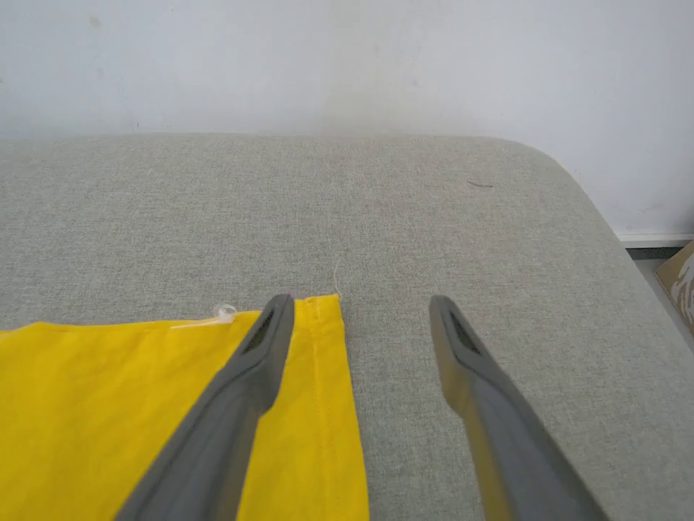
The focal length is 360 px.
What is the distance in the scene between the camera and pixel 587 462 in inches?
6.48

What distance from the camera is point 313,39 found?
35.9cm

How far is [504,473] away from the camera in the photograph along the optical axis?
0.199 ft

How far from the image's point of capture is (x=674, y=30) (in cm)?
35.7

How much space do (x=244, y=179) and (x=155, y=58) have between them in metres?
0.21

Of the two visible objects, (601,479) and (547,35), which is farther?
(547,35)

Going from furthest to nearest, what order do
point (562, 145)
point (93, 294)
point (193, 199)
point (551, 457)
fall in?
point (562, 145) > point (193, 199) > point (93, 294) > point (551, 457)

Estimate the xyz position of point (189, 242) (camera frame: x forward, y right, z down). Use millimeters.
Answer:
(222, -97, -11)

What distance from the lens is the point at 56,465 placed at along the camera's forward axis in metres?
0.14

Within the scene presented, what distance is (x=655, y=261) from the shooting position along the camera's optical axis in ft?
2.27

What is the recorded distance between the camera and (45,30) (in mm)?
337

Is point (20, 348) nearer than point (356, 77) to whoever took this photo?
Yes

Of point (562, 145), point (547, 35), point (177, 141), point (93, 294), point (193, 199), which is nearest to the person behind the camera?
point (93, 294)

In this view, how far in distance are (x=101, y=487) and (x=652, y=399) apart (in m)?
0.28

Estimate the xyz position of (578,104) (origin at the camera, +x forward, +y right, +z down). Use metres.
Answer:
(0.429, 0.292, -0.197)

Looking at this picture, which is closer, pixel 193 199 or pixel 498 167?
pixel 193 199

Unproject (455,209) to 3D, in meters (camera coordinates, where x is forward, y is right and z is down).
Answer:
(0.264, 0.082, -0.038)

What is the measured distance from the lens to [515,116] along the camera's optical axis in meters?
0.44

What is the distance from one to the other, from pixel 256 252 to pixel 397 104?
0.966 ft

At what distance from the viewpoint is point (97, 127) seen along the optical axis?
423 mm

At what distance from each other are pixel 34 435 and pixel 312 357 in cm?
12.0

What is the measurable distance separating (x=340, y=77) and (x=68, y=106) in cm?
30.7

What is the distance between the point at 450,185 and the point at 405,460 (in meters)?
0.20
